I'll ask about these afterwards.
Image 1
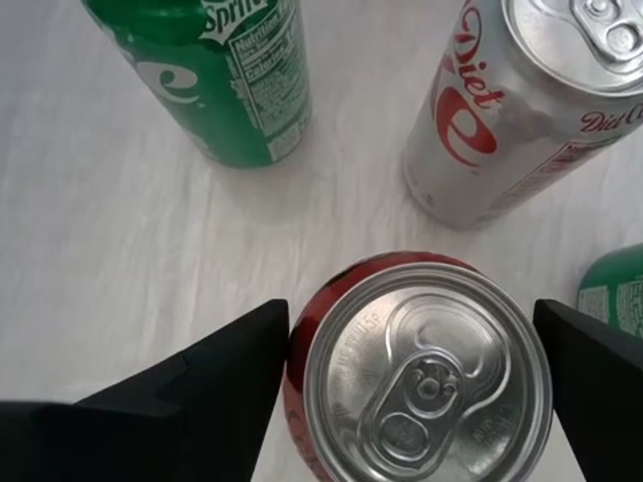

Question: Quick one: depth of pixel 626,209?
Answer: Roughly 0.227 m.

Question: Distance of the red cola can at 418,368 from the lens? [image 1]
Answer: Roughly 0.086 m.

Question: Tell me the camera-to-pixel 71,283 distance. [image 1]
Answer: Roughly 0.220 m.

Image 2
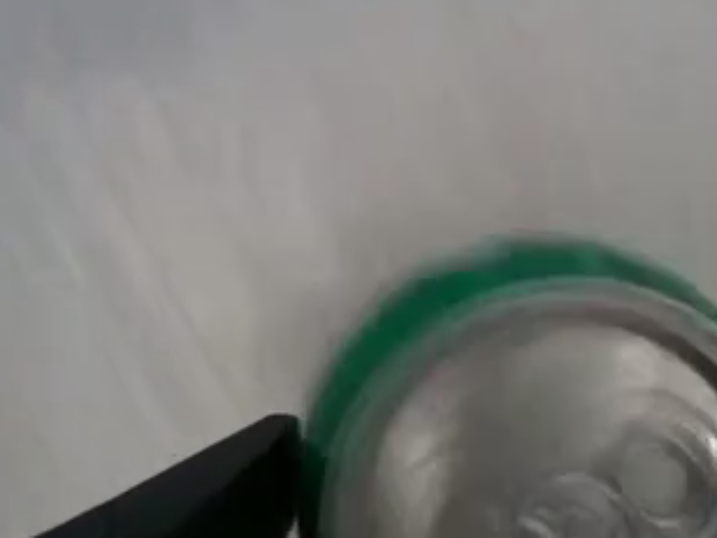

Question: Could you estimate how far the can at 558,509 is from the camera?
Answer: Roughly 0.082 m.

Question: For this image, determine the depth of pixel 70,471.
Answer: Roughly 0.212 m.

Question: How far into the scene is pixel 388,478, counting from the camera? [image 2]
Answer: Roughly 0.084 m.

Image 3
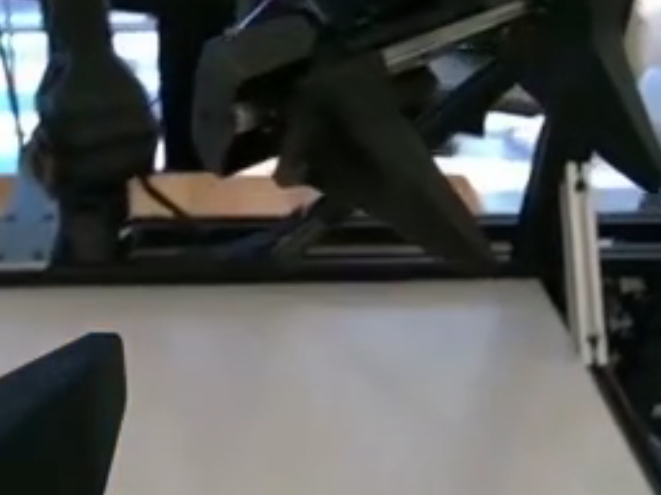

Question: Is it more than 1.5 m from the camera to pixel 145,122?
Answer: Nope.

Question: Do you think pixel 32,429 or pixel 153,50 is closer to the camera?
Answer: Pixel 32,429.

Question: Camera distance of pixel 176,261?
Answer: Roughly 0.656 m.

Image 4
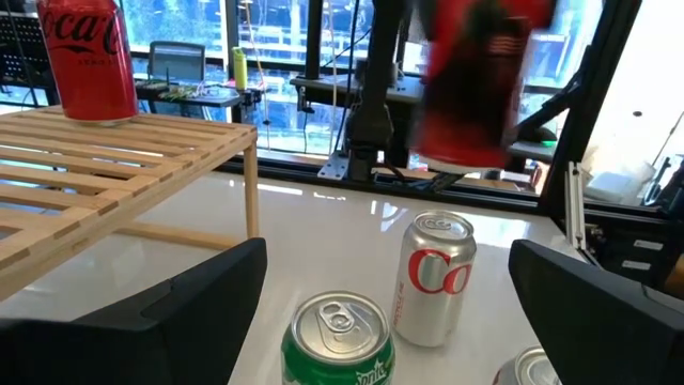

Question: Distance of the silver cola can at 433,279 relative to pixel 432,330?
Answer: Roughly 0.058 m.

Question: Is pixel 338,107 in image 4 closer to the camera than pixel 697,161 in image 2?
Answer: Nope.

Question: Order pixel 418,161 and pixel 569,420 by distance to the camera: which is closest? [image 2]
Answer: Pixel 569,420.

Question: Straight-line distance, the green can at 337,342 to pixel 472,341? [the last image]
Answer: Roughly 0.228 m.

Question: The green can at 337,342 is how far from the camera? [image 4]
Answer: Roughly 0.180 m.

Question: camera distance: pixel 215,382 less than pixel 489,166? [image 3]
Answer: Yep.

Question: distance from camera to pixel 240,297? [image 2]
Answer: Roughly 0.208 m.

